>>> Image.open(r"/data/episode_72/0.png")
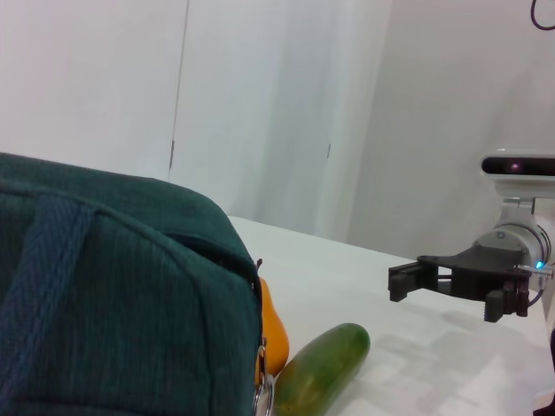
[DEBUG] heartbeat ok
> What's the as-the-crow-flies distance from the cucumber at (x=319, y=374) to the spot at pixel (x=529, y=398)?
23.0 centimetres
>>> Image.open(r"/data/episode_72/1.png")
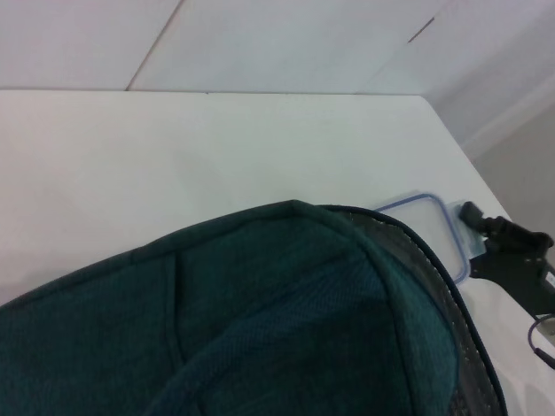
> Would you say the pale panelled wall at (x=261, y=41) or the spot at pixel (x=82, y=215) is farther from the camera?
the pale panelled wall at (x=261, y=41)
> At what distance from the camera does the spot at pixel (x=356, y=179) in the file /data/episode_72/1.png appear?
68.6 centimetres
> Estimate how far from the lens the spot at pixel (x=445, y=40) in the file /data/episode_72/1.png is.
76.2 centimetres
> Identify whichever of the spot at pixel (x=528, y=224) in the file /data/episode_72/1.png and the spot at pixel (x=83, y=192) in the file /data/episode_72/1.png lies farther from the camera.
the spot at pixel (x=528, y=224) in the file /data/episode_72/1.png
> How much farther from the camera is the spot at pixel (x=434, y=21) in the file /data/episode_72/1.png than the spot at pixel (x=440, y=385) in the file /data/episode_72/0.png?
17.5 centimetres
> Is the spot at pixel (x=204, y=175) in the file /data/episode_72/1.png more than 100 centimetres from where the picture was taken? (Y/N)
N
